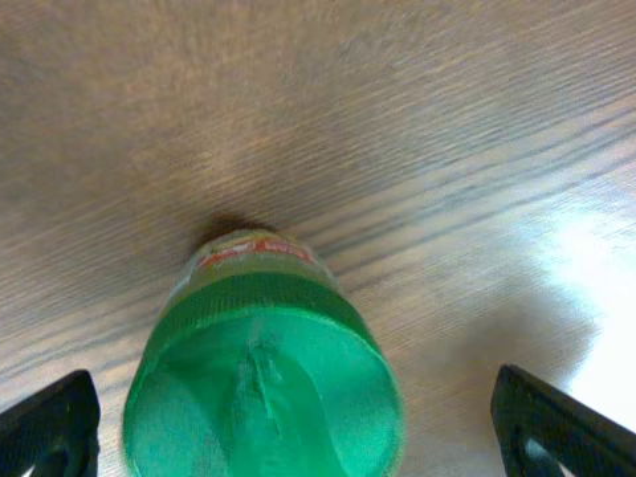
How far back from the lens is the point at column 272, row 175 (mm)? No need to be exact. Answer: 170
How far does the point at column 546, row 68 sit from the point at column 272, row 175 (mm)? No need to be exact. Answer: 121
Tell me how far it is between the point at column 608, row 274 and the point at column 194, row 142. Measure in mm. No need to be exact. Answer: 196
